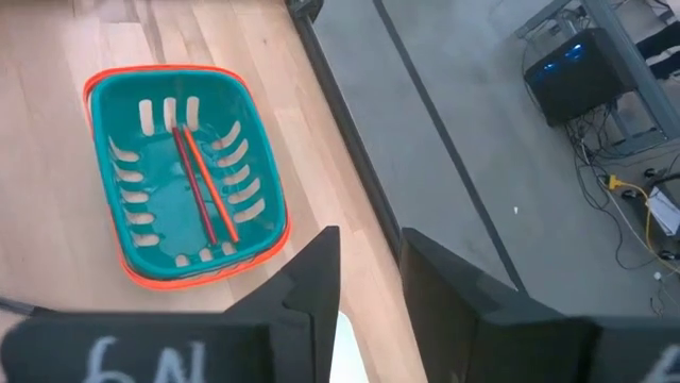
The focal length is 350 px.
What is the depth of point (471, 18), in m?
2.594
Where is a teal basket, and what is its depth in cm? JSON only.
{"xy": [145, 101], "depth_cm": 39.3}
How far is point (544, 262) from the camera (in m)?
2.057
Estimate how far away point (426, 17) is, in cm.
234.3
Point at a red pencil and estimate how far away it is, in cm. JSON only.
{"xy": [175, 131], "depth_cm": 44.5}
